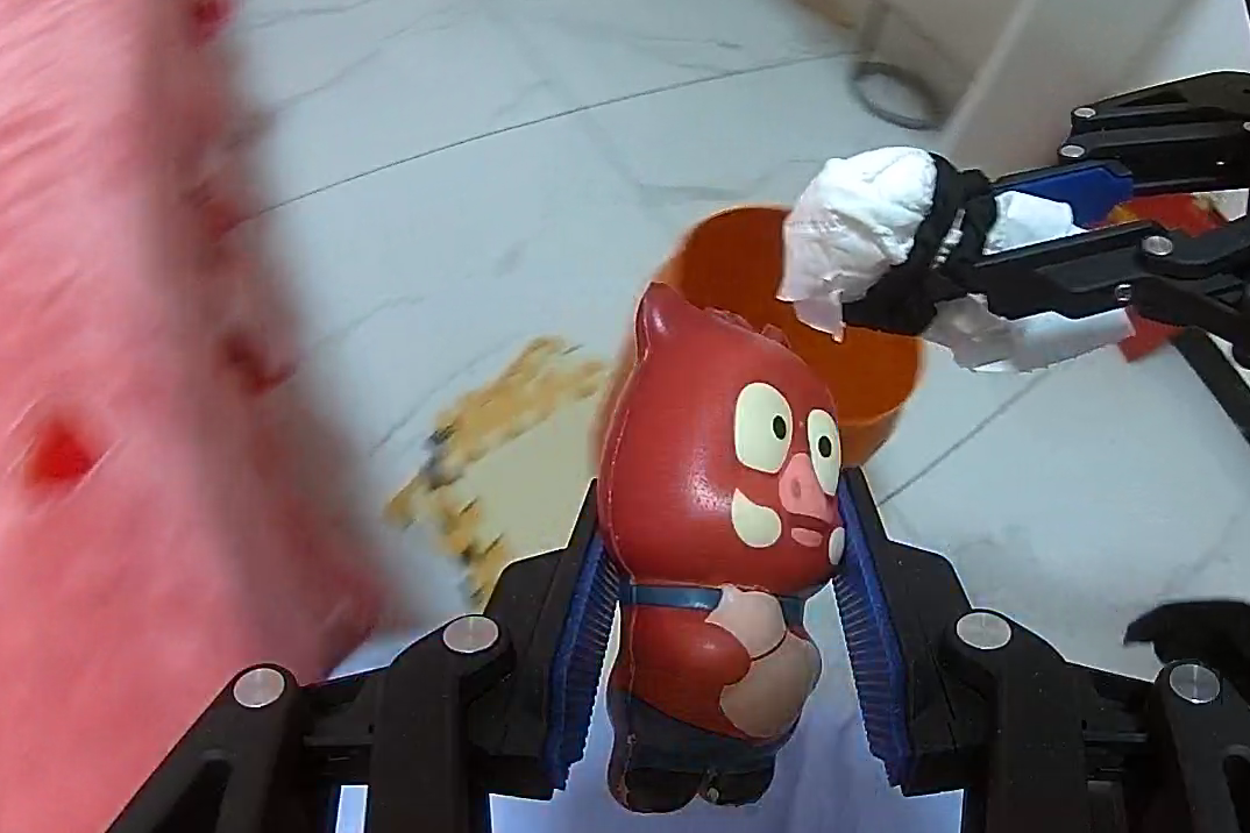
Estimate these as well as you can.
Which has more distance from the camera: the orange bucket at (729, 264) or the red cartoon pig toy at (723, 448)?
the orange bucket

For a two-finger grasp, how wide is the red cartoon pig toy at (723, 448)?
about 3 cm

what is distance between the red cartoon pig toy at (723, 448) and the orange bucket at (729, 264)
about 53 cm

